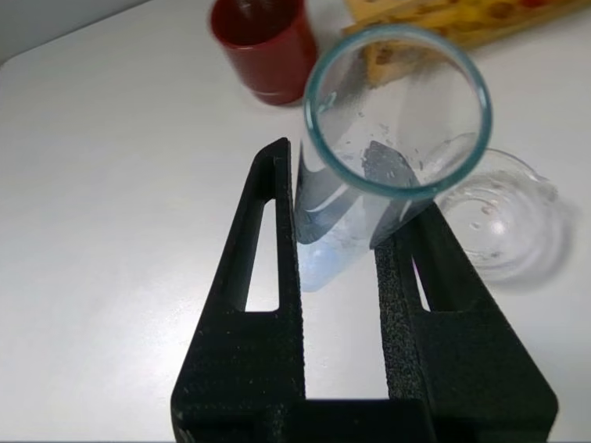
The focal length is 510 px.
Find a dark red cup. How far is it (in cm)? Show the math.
Pixel: (240, 27)
Edge pixels: (223, 49), (310, 29)
Size in pixels = √((310 − 223)² + (49 − 29)²) = 89 px
True size ≈ 7.2 cm
Depth = focal length × true size / size in pixels = 510 × 7.2 / 89 = 41.3 cm
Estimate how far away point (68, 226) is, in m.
0.477
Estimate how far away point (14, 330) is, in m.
0.443
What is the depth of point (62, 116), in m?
0.543
